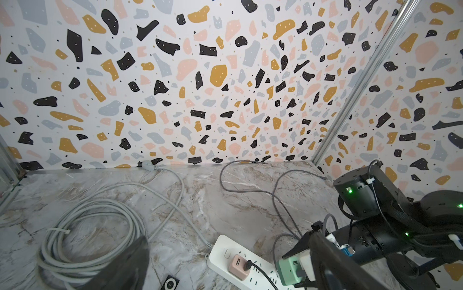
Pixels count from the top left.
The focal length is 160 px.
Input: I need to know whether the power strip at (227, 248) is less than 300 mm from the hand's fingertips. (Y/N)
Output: N
